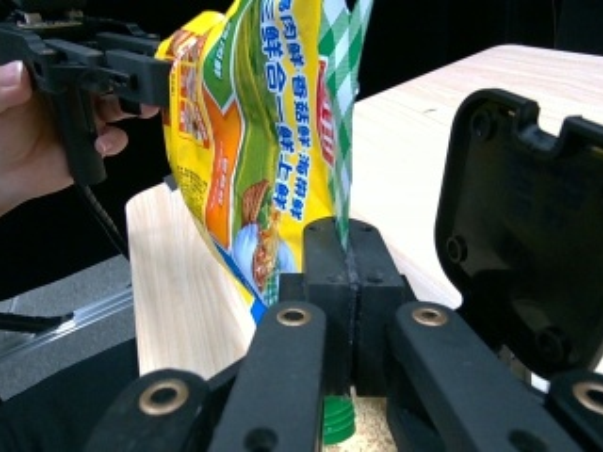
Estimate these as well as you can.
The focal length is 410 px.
> Please tell me the depth of the point at (281, 100) as seen from the camera. Answer in metres.
0.112
> Checking: how far is the point at (541, 300) from my camera right now? Answer in metres.
0.117
> Which of these is closer to the viewer: the point at (225, 326) or the point at (170, 121)?
point at (170, 121)
> Camera distance of the point at (328, 270)? Answer in metres.
0.084
> What's the distance to the point at (162, 200) from the camera position? Answer in metres.
0.485
> If I'm looking through this camera, how far away is the point at (23, 223)? Answer in metres.
1.259
